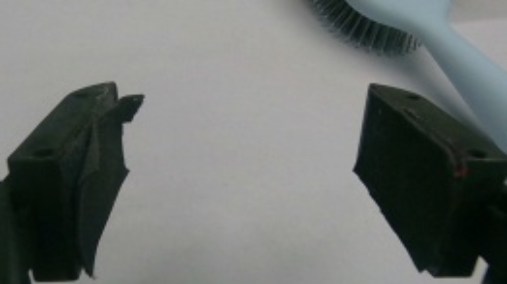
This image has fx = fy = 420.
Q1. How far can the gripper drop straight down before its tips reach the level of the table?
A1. The drop is 6.3 cm.

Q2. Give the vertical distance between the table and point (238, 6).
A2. It's 0.0 cm up.

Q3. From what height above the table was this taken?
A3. It's 13.6 cm up.

